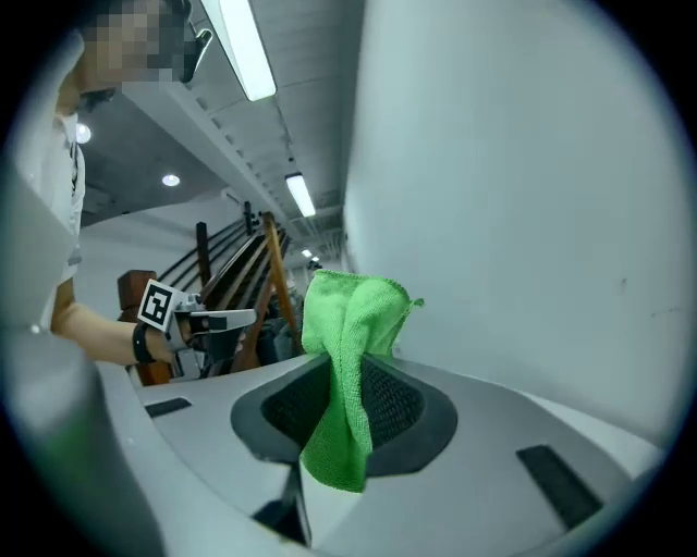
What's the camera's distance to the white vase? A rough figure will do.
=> Not found
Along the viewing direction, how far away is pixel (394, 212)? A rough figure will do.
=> 80 cm
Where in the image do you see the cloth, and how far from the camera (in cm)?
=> (345, 360), 10 cm
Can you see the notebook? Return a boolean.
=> False
